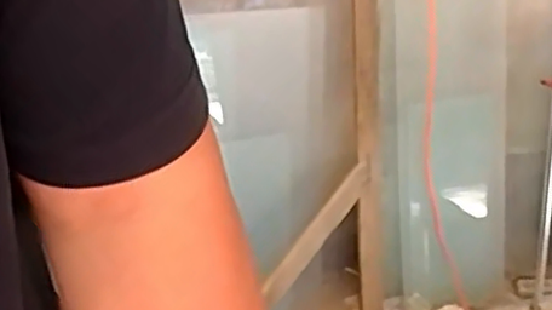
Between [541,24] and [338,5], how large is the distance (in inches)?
21.39

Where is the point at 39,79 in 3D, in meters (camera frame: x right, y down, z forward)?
(-0.087, -0.028, 0.287)

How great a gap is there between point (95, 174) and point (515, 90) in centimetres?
174.1

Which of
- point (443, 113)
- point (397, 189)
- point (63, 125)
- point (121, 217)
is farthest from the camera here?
point (443, 113)

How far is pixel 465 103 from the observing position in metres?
1.994

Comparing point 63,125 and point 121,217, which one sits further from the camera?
point 121,217

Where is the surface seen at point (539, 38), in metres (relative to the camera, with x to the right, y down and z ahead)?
(0.656, -0.291, 1.839)

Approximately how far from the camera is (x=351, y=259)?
202.1 centimetres

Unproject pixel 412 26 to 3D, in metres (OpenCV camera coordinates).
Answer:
(0.317, -0.299, 1.734)

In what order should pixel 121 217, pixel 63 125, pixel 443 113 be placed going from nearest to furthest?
pixel 63 125 < pixel 121 217 < pixel 443 113

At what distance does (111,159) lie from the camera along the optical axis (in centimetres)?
32.2

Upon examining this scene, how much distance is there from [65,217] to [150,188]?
44 mm

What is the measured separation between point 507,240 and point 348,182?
0.600m

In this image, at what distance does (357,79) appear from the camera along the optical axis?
1.681 meters

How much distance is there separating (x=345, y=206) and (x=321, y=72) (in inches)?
12.54

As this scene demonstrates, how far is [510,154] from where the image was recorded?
6.552ft

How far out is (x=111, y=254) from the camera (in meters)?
0.339

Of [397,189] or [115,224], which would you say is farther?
[397,189]

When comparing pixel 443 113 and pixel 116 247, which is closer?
pixel 116 247

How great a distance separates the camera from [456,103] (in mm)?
2022

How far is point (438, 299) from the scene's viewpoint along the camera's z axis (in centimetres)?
192.3

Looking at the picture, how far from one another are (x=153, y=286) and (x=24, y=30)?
0.124 m

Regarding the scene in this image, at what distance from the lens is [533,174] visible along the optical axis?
1.983m
